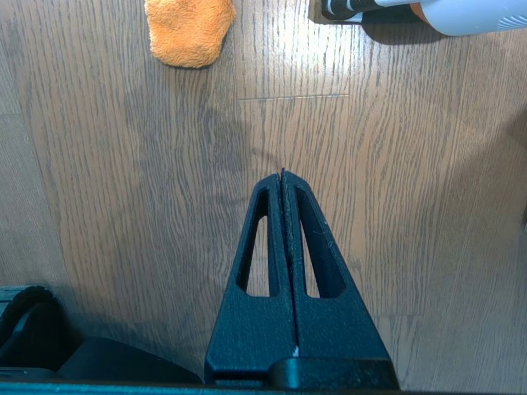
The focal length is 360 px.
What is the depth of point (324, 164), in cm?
43.6
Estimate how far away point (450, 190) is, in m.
0.448
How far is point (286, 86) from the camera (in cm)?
40.4
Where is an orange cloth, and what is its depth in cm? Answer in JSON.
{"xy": [188, 22], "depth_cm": 35.1}
